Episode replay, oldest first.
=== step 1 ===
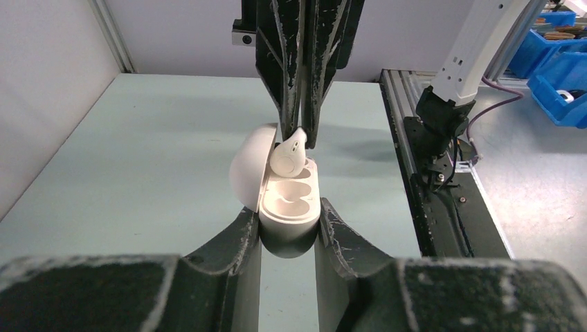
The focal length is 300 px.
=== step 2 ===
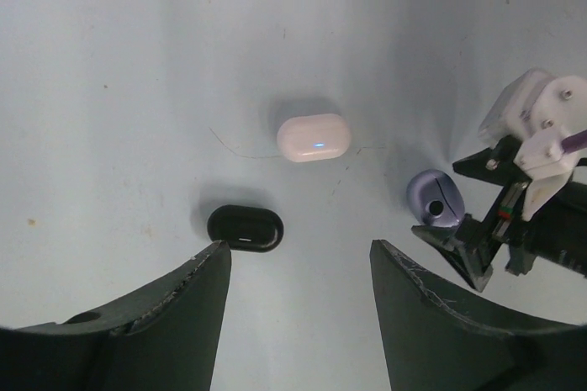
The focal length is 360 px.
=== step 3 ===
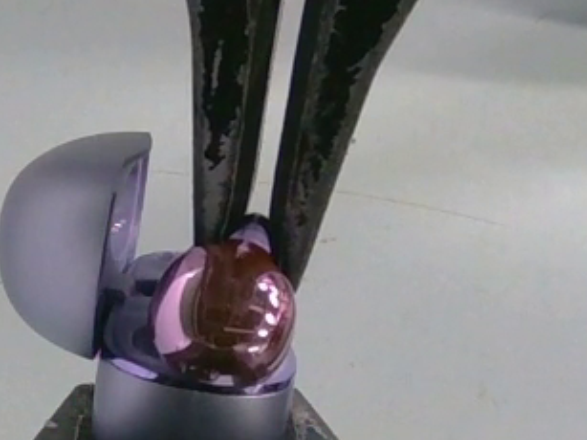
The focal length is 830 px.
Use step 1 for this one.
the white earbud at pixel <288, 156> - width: 1.9 centimetres.
